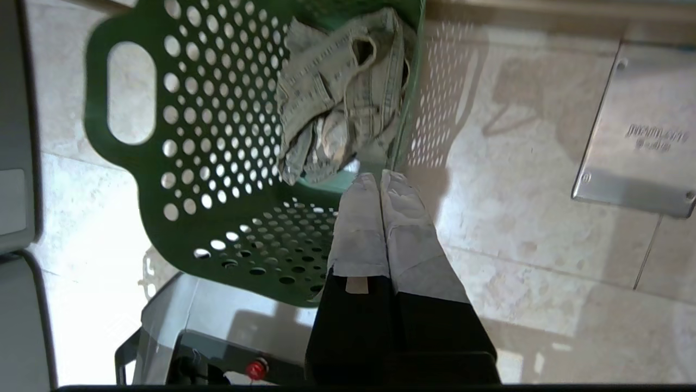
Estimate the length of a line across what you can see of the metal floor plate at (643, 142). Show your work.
Physical size ~ 22.2 cm
Edge pixels: (632, 207), (660, 47)
Size in pixels = sqrt((660 - 632)**2 + (207 - 47)**2) = 162 px
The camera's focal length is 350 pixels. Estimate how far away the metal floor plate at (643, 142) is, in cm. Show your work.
Depth = focal length * physical size / size in pixels = 350 * 22.2 / 162 = 48.0 cm
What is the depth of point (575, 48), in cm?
49.5
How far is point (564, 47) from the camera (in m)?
0.50
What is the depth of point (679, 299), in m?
0.52
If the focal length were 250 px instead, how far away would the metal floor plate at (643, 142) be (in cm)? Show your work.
Depth = focal length * physical size / size in pixels = 250 * 22.2 / 162 = 34.3 cm
